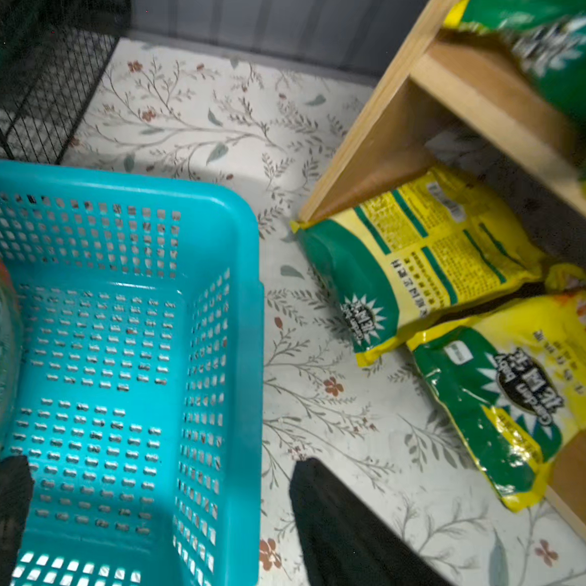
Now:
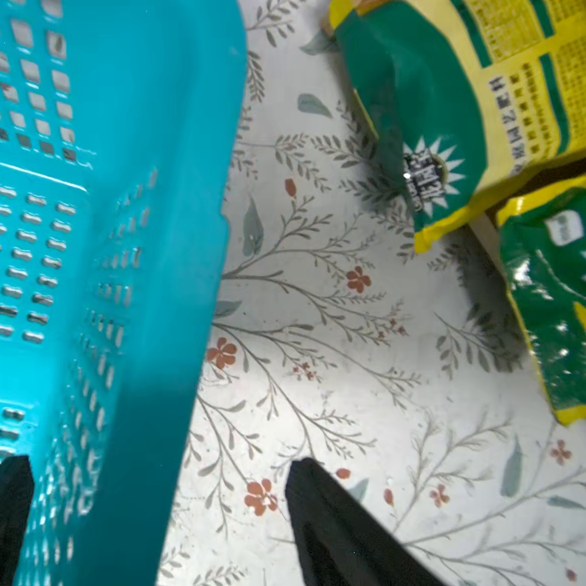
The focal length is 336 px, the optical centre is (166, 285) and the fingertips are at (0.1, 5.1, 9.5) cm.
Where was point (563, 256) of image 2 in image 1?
[463, 372]
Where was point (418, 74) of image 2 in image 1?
[346, 258]
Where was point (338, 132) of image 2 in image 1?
[309, 287]
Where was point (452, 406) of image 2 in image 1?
[426, 495]
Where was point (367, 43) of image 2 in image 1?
[313, 241]
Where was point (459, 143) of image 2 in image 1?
[378, 297]
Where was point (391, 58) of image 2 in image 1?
[328, 250]
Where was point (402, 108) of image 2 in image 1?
[339, 277]
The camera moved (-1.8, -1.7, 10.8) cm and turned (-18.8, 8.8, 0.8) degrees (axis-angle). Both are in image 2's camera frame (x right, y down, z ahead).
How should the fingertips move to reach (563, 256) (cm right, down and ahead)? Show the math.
Same point in image 1: (463, 372)
Lens distortion: small
With the camera's turn undone = (463, 372) rotated by (18.8, -8.8, -0.8) degrees = (376, 253)
Disparity in x = 376 - 563 = -187 px
Pixels from centre = 376 - 166 = 210 px
Depth = (focal length * move right - pixels from centre * move ahead) / disparity = (336 * (-1.8) - 210 * 10.8) / (-187) = (-604.8 - 2268) / (-187) = -2872.8 / (-187) = 15.4 cm
Right of the camera: about 18.3 cm
Down from the camera: about -1.2 cm
Offset = (right, down, depth) - fingertips = (18.3, -1.2, 15.4) - (0.1, 5.1, 9.5) = (18.2, -6.3, 5.9) cm
Would the fingertips close on that exact spot? no
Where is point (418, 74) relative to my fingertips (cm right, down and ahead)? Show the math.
Same point in image 1: (346, 258)
Lens distortion: small
With the camera's turn undone = (346, 258) rotated by (18.8, -8.8, -0.8) degrees = (294, 143)
Disparity in x = 294 - 418 = -124 px
Pixels from centre = 294 - 166 = 128 px
Depth = (focal length * move right - pixels from centre * move ahead) / disparity = (336 * (-1.8) - 128 * 10.8) / (-124) = (-604.8 - 1382.4) / (-124) = -1987.2 / (-124) = 16.0 cm
Right of the camera: about 12.1 cm
Down from the camera: about -9.4 cm
Offset = (right, down, depth) - fingertips = (12.1, -9.4, 16.0) - (0.1, 5.1, 9.5) = (12.0, -14.5, 6.5) cm
Would the fingertips close on that exact spot? no
